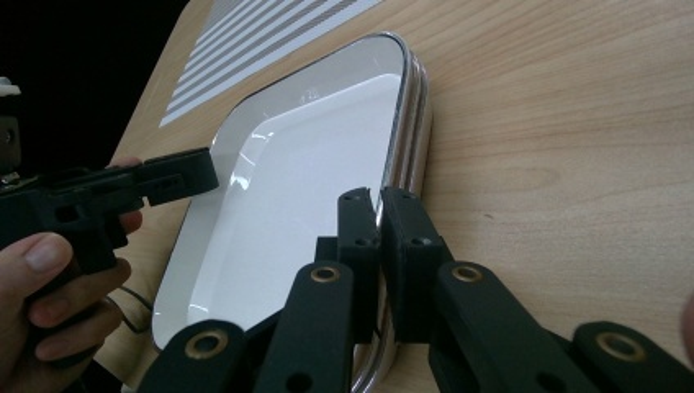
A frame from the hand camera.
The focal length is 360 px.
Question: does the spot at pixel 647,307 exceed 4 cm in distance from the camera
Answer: yes

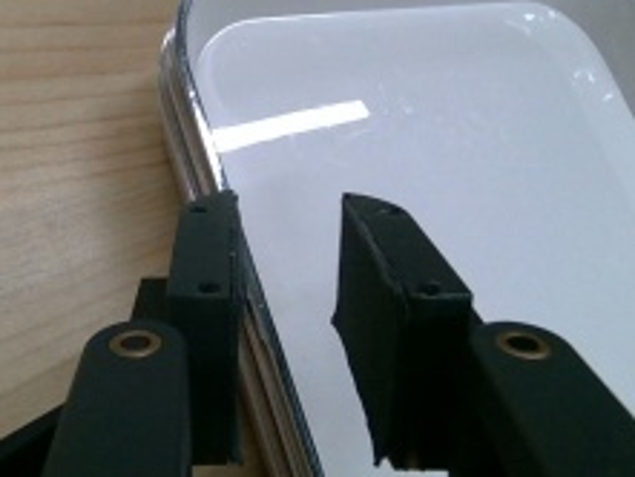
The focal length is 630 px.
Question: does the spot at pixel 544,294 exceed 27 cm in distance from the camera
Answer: no

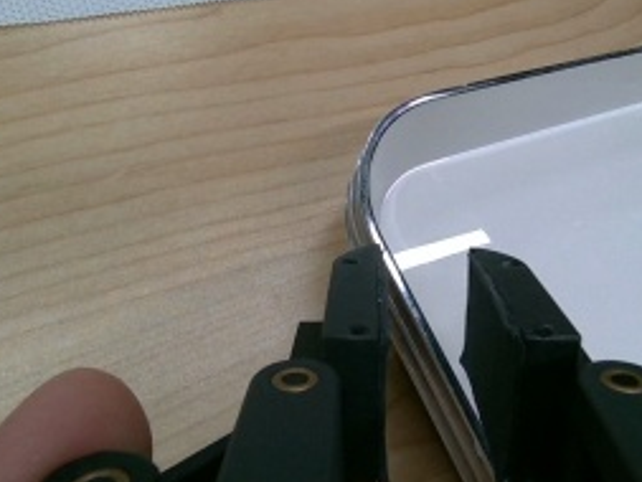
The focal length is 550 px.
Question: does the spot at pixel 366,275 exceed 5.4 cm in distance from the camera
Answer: yes

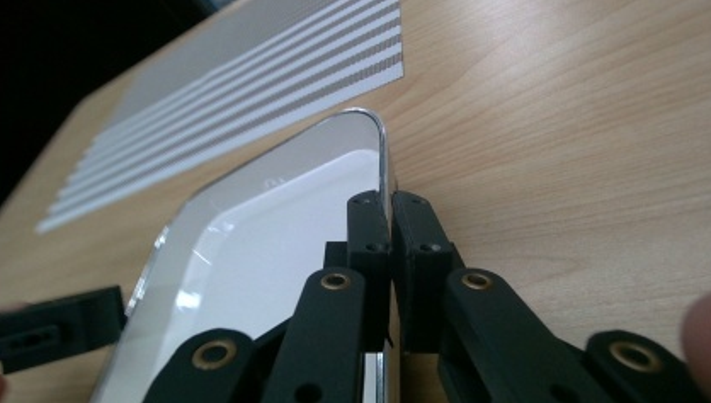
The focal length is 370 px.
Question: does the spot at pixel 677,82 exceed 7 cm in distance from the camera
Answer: yes

